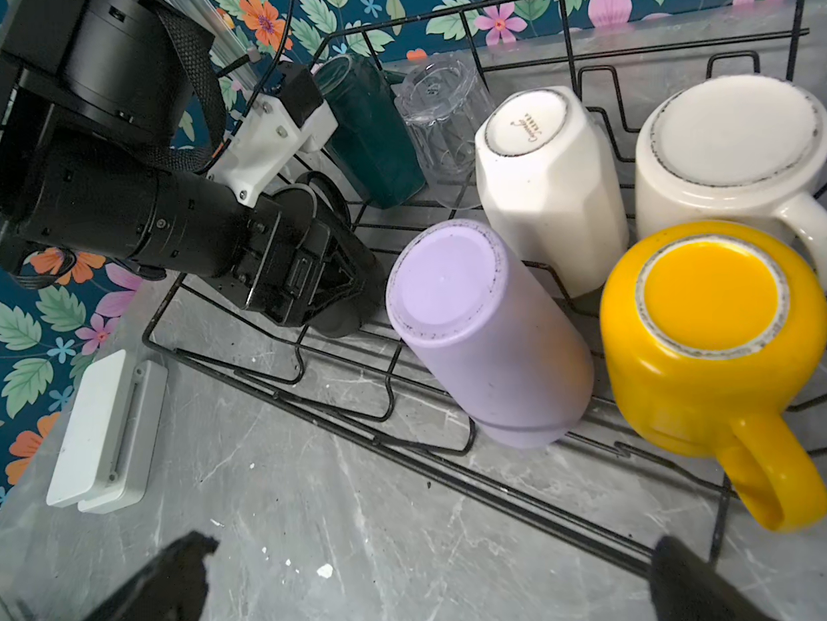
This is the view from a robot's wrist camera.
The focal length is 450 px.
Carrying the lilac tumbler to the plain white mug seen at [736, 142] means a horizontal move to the right in the frame.
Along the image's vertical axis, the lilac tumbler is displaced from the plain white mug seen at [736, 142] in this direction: down.
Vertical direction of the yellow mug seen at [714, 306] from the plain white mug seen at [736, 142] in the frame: down
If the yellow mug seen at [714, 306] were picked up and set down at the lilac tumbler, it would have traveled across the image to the left.
